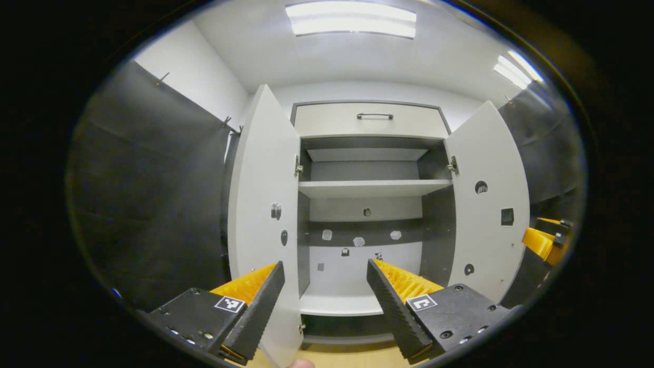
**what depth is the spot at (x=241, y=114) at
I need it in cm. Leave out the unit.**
164.8

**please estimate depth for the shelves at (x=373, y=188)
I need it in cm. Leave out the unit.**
49.8

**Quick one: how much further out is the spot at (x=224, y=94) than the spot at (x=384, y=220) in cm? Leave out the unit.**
64.6

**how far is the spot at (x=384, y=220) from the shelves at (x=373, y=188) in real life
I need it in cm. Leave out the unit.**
22.0

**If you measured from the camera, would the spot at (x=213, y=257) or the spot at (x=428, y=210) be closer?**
spot at (x=428, y=210)

